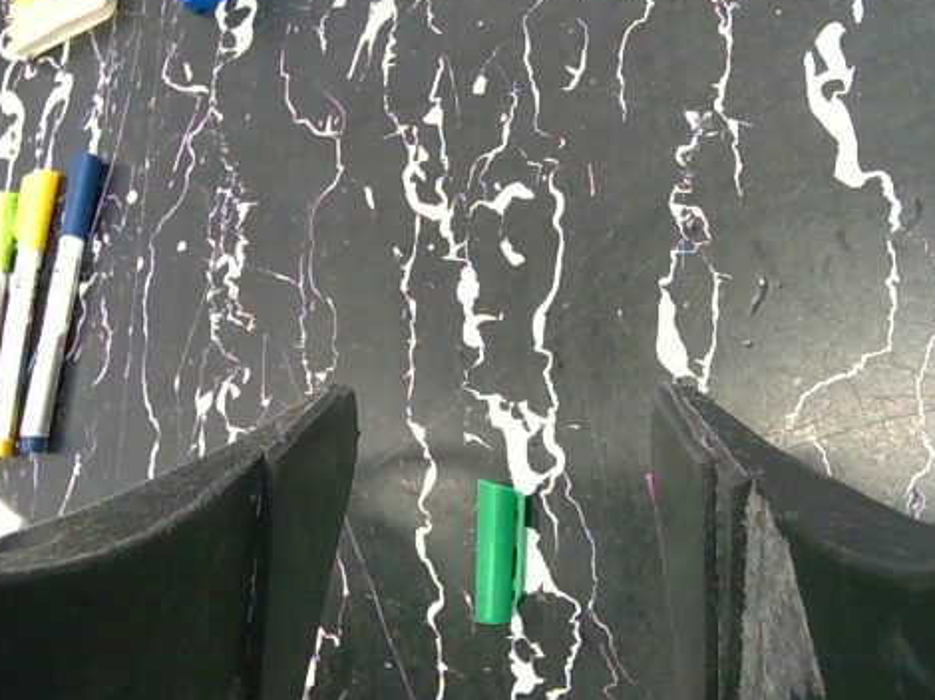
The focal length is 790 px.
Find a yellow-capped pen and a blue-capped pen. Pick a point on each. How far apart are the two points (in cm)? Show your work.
Yellow-capped pen: pixel (36, 199), depth ≈ 38.3 cm
Blue-capped pen: pixel (86, 170), depth ≈ 37.0 cm
Gap across the image ≈ 3.5 cm
Depth gap = 38.3 - 37.0 = 1.3 cm
Straight-line distance = √(gap across the image² + depth gap²) = √(3.5² + 1.3²) = 3.7 cm
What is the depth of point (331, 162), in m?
0.312
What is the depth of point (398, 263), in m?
0.285
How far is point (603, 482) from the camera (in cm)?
23.3
